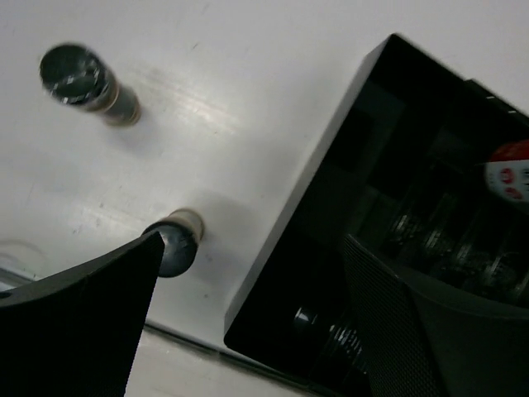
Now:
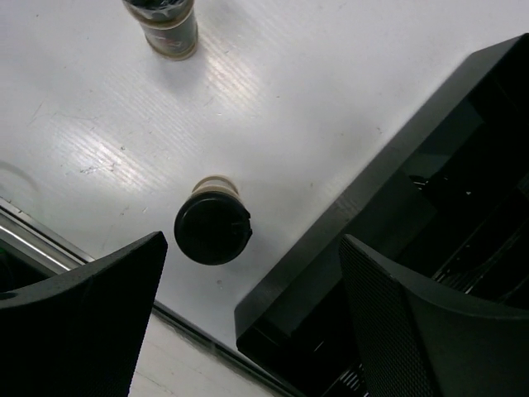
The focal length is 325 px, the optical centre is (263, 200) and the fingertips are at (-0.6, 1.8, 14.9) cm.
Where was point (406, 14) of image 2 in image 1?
[302, 42]
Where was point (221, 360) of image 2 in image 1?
[226, 364]
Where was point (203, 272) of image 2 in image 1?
[190, 290]
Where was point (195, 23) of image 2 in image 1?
[132, 95]
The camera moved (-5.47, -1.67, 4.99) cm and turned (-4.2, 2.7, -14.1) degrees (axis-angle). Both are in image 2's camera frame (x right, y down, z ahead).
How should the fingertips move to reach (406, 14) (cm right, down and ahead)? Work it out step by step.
In image 1: (302, 42)
Lens distortion: small
With the camera's turn undone = (302, 42) rotated by (4.2, -2.7, 14.1) degrees = (329, 26)
Disparity in x = 329 - 406 = -77 px
Pixels from centre = 329 - 263 = 66 px
Depth = (focal length · move right - pixels from centre · move ahead) / disparity = (325 · (-5.47) - 66 · 4.99) / (-77) = (-1777.75 - 329.34) / (-77) = -2107.09 / (-77) = 27.4 cm
Right of the camera ≈ 12.3 cm
Down from the camera ≈ -15.9 cm
Offset = (right, down, depth) - fingertips = (12.3, -15.9, 27.4) - (-0.6, 1.8, 14.9) = (12.9, -17.7, 12.5) cm
If I closed now, would that point be between the fingertips? no
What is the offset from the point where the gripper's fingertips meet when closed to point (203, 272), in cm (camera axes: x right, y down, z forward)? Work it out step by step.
In image 1: (190, 290)
Lens distortion: small
With the camera's turn undone = (190, 290) rotated by (4.2, -2.7, 14.1) degrees = (158, 244)
Disparity in x = 158 - 203 = -45 px
Pixels from centre = 158 - 263 = -105 px
Depth = (focal length · move right - pixels from centre · move ahead) / disparity = (325 · (-5.47) - (-105) · 4.99) / (-45) = (-1777.75 - (-523.95)) / (-45) = -1253.8 / (-45) = 27.9 cm
Right of the camera = (x - centre x) · depth / focal length = (203 - 263) · 27.9 / 325 = -5.2 cm
Down from the camera = (y - centre y) · depth / focal length = (272 - 200) · 27.9 / 325 = 6.2 cm
Offset = (right, down, depth) - fingertips = (-5.2, 6.2, 27.9) - (-0.6, 1.8, 14.9) = (-4.6, 4.4, 13.0) cm
If I closed now, would that point be between the fingertips? no
